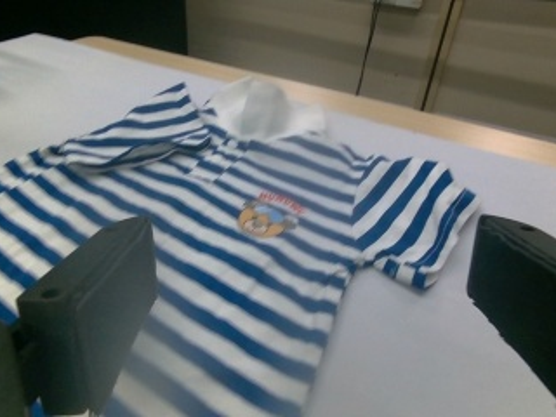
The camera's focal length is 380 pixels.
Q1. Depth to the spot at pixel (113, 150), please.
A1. 303mm

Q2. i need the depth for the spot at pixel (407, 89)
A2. 1387mm

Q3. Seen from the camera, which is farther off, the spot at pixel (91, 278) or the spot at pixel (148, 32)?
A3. the spot at pixel (148, 32)

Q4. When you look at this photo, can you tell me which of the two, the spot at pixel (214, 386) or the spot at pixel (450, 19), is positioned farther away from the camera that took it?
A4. the spot at pixel (450, 19)

